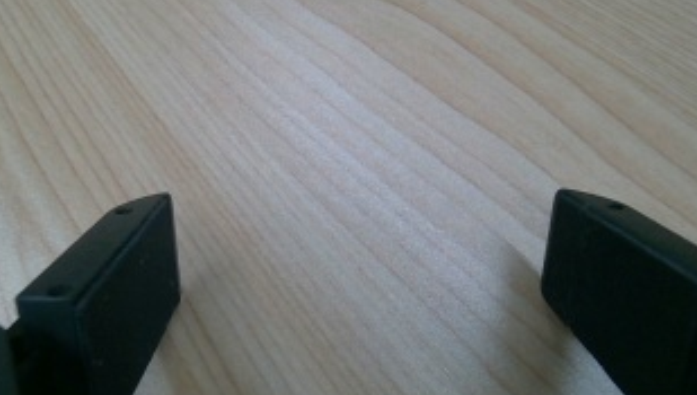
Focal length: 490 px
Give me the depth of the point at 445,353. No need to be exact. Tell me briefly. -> I'd say 10 cm.
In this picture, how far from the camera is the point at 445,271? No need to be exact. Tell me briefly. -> I'd say 11 cm.
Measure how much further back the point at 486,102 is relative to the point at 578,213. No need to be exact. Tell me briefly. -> The point at 486,102 sits 5 cm further back.
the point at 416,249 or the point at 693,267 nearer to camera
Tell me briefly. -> The closer one is the point at 693,267.
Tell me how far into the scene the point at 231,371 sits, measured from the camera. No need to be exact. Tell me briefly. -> It's about 9 cm away.
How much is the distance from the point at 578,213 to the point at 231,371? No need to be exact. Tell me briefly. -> About 7 cm apart.
